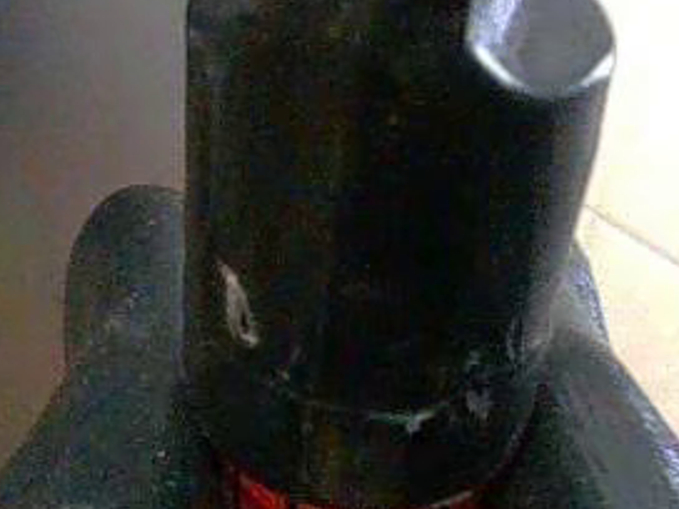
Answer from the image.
Q1. Please tell me the depth of pixel (x=557, y=158) as seen from the camera. Tell me briefly.
A1. Close to 0.056m.

Q2. What depth does the camera see pixel (x=126, y=475) at? Tell me briefly.
A2. Close to 0.062m.

Q3. What depth would a depth sensor at the camera report for pixel (x=363, y=265)? Tell me briefly.
A3. Around 0.056m.

Q4. How far does pixel (x=480, y=500) lie from the point of view of this shot? Tell me briefly.
A4. Approximately 0.072m.

Q5. How far back from the lens is pixel (x=315, y=465)? Answer in a sentence.
A5. I'd estimate 0.064m.

Q6. I'd like the distance from the camera to pixel (x=415, y=485). Answer in a sentence.
A6. Pixel (x=415, y=485) sits about 0.065m away.

Q7. Distance of pixel (x=348, y=432) from the lens? Answer in a sentence.
A7. The camera is 0.063m from pixel (x=348, y=432).

Q8. Between pixel (x=348, y=432) and pixel (x=315, y=465), how far is it? Answer in a sentence.
A8. They're about 0.004m apart.

